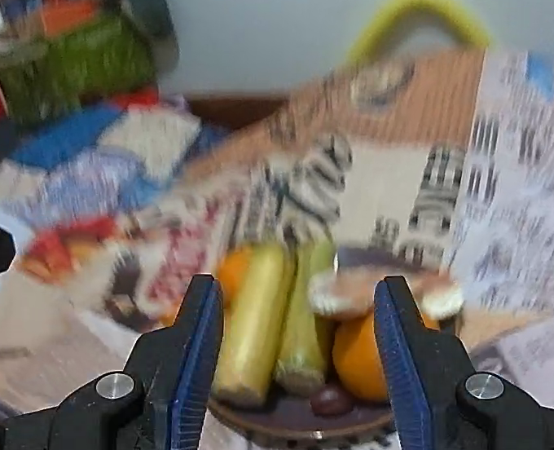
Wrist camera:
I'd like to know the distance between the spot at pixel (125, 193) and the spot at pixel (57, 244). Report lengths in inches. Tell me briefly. About 17.7 inches.
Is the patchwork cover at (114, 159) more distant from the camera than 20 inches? Yep.
